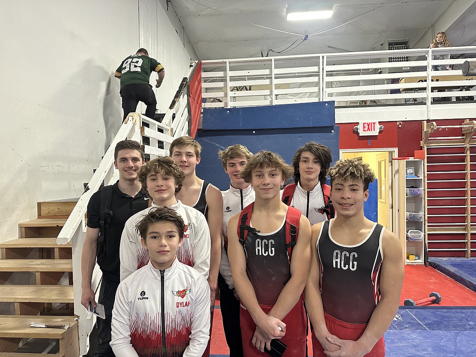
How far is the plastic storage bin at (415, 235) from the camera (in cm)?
619.5
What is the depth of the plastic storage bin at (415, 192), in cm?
627.0
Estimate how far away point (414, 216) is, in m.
6.230
